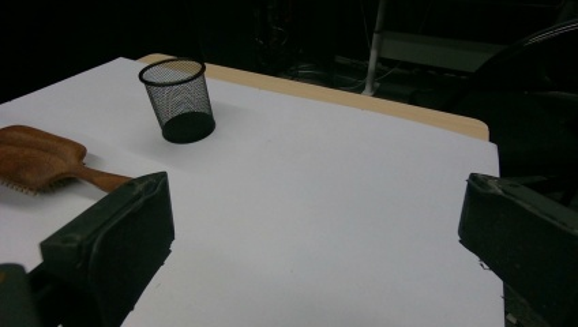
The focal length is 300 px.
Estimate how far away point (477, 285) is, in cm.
26.5
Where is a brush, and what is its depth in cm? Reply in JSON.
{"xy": [40, 160], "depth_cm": 35.3}
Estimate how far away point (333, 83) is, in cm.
194.6
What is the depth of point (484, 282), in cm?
26.7
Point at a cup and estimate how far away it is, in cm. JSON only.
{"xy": [179, 100], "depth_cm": 39.6}
